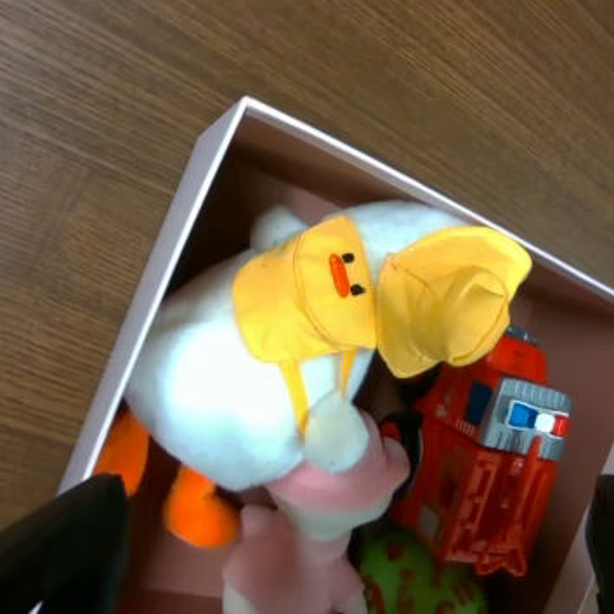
What is the forward (approach-axis) distance from the jaw tips to the green ball located at (413, 585) (centimeters)? Answer: Around 8.1cm.
Please estimate the fingertips' distance from the red toy located at (486, 441). Answer in centimeters. Answer: Around 13.1cm.
You're trying to reach the green ball located at (413, 585). Move left or right? Answer: Right.
Gripper vs the green ball located at (413, 585) in the camera picture: move up or move down to point straight at it? Answer: Down.
